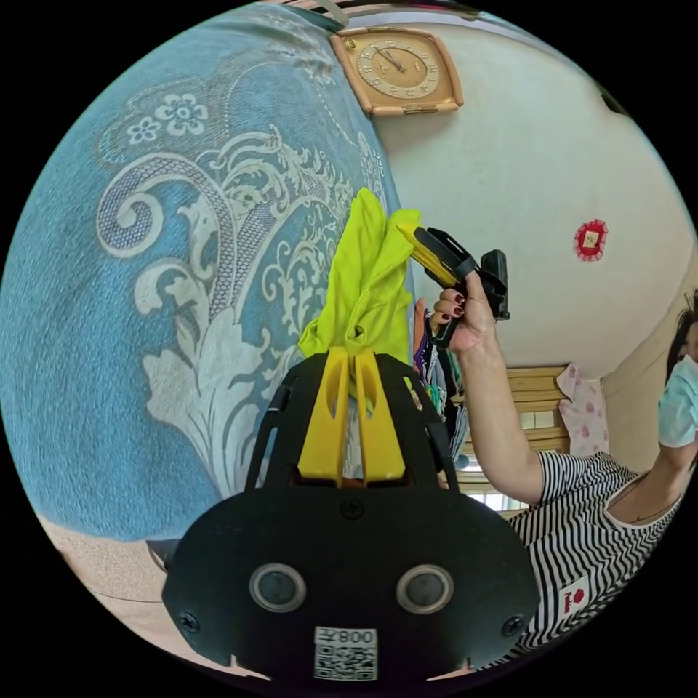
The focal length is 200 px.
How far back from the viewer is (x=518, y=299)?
113.3cm

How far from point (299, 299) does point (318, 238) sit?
85 millimetres

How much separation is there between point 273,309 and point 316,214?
0.445 feet

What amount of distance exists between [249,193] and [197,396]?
13.7 cm

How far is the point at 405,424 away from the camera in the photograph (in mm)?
77

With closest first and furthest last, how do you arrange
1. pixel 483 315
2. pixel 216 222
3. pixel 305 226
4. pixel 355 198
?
pixel 216 222
pixel 305 226
pixel 483 315
pixel 355 198

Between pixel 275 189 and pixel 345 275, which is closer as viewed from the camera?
pixel 275 189

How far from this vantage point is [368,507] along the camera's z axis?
0.154ft

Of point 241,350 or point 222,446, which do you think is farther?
point 241,350

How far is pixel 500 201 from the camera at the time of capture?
0.635 m

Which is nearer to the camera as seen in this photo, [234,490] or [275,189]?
[234,490]

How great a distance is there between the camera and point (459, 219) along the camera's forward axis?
31.32 inches

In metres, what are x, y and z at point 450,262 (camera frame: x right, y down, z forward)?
(0.131, -0.121, 0.232)

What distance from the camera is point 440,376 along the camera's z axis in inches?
60.42

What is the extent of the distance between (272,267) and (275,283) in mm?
12

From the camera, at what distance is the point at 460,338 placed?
0.270 m

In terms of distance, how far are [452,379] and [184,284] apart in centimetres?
172.9

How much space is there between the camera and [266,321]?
134 millimetres

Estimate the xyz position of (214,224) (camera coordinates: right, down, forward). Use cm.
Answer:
(-7.8, -7.4, 8.6)

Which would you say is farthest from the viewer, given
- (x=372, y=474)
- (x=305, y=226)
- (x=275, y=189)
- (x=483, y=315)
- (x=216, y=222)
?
(x=483, y=315)

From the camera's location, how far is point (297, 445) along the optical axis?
0.227ft

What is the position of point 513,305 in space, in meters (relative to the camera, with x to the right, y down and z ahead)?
(1.204, -0.362, 1.191)

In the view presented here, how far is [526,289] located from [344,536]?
1.629 metres
